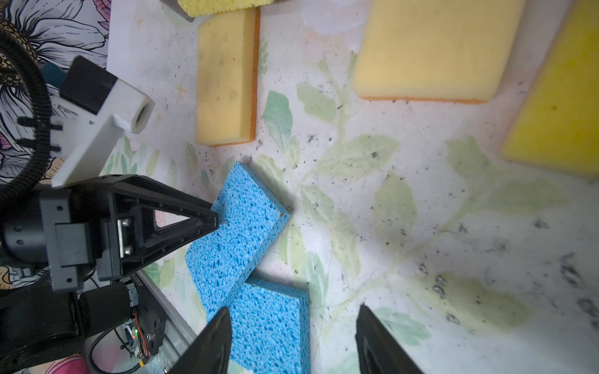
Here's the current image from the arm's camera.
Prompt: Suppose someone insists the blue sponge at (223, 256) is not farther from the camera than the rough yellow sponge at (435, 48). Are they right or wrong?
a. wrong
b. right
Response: a

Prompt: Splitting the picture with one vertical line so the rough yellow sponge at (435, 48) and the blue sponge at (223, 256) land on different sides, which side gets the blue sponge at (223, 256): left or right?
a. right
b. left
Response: b

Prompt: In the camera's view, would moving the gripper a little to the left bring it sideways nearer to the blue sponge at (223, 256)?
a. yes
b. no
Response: a

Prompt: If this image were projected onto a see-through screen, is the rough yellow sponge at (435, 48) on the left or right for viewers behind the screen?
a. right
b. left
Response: b

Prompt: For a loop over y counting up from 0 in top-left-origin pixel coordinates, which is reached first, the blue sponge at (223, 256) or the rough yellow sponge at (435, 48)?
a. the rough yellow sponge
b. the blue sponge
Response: a

